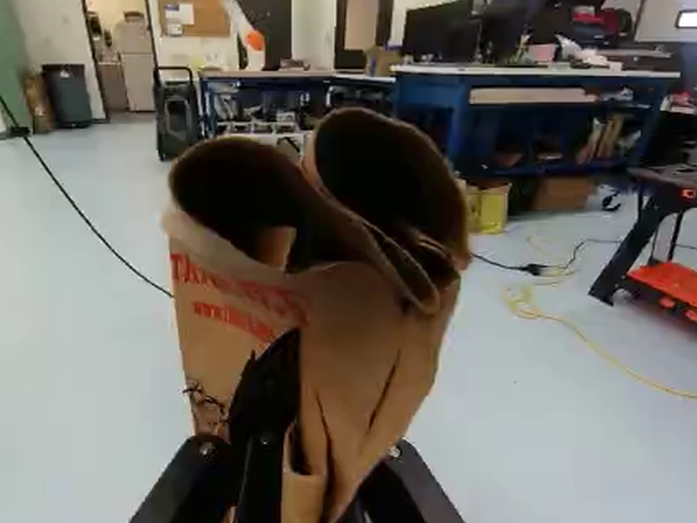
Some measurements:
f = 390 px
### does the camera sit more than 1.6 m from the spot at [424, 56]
yes

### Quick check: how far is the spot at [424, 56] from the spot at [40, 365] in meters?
about 2.69 m

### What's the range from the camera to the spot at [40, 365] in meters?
about 1.23 m

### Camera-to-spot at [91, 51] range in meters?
about 4.69 m

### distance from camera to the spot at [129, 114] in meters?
about 5.87 m

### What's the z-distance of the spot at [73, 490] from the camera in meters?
about 0.88 m

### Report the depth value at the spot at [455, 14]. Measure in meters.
about 2.37 m

